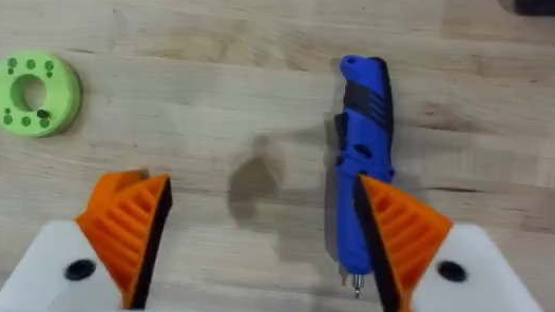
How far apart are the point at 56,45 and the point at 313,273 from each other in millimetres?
361

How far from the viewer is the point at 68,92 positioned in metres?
0.380

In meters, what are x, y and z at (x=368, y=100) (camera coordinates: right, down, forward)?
(0.084, -0.051, 0.361)

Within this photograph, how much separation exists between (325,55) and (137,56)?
19.5cm

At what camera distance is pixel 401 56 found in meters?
0.398

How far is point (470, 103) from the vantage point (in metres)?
0.397

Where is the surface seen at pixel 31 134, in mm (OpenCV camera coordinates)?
(-249, -22, 381)

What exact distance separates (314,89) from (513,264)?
0.873 feet

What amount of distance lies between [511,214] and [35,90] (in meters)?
0.505

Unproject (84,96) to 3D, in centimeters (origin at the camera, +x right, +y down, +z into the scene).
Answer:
(-20.3, -6.3, 40.0)

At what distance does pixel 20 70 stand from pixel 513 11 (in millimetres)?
497

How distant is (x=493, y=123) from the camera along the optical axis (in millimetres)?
397

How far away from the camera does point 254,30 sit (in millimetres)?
399

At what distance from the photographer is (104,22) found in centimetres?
40.0

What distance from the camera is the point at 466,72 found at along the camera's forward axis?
39.7 centimetres

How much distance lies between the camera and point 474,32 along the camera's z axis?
397mm

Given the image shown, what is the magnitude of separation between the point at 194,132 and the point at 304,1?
6.88 inches

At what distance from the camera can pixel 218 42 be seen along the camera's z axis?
1.309ft
